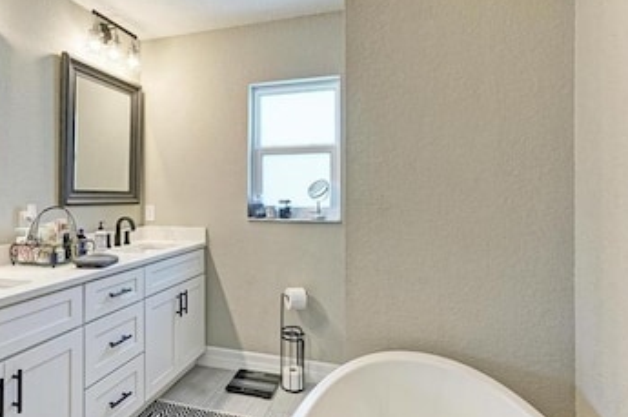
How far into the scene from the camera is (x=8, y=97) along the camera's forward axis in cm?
193

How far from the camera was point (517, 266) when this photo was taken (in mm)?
1726

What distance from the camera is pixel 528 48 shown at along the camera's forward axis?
5.50ft

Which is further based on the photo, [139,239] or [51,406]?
[139,239]

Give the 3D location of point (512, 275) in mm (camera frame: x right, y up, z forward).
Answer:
(684, -235, 1729)

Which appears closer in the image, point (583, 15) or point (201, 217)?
point (583, 15)

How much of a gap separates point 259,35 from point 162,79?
783mm

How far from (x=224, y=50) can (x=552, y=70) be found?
81.2 inches

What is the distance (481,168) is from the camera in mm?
1729

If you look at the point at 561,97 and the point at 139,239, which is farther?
the point at 139,239

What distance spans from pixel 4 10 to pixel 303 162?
1926mm

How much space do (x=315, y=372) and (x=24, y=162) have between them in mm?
2141

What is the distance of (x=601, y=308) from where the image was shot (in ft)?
4.80

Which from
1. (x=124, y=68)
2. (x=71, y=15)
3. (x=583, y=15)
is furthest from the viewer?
(x=124, y=68)

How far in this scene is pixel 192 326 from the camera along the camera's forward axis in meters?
2.83

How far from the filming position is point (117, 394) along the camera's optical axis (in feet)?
6.64

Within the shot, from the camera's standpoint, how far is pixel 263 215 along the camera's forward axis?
300 centimetres

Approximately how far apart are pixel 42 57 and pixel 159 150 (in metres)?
1.06

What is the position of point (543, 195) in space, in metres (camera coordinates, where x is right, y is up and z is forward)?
(0.78, 0.05, 1.70)

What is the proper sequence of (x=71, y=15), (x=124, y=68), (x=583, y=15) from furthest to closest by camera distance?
(x=124, y=68) > (x=71, y=15) > (x=583, y=15)

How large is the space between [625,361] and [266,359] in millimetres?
2120

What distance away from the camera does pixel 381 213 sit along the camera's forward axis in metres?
1.82

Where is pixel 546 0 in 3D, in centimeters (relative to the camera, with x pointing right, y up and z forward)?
(79, 73, 165)
